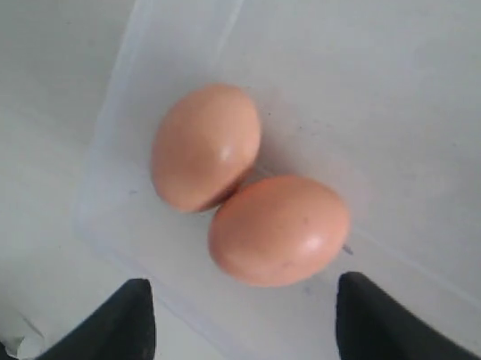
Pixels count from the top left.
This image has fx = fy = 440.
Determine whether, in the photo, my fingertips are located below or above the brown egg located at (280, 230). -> below
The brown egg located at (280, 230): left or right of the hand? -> right
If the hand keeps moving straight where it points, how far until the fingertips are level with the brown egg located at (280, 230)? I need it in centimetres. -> 4.6
